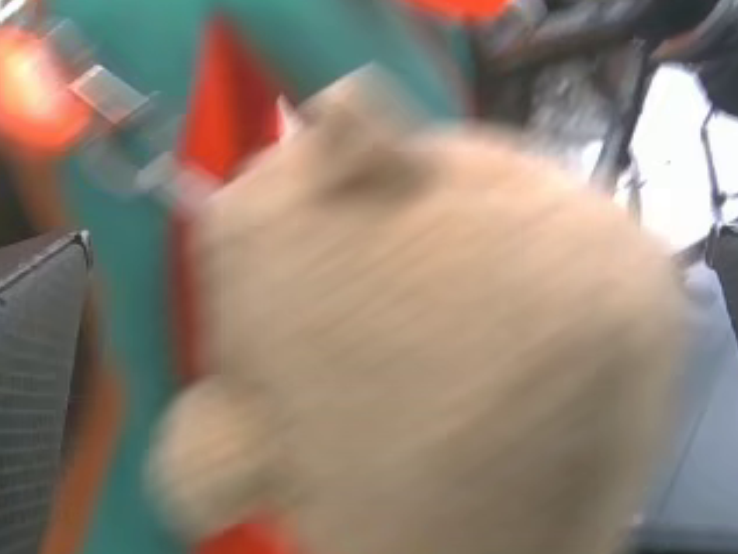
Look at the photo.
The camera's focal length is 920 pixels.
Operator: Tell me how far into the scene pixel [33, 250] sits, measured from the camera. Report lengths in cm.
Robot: Depth: 8.8 centimeters.
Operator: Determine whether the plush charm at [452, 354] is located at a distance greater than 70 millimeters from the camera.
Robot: Yes.
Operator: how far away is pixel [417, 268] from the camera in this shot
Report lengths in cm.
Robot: Pixel [417, 268] sits about 12.0 centimeters away.
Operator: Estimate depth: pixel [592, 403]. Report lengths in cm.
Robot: Around 11.5 centimeters.
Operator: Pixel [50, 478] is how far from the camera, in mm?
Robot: That's 90 millimeters.
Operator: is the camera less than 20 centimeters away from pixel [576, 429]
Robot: Yes.
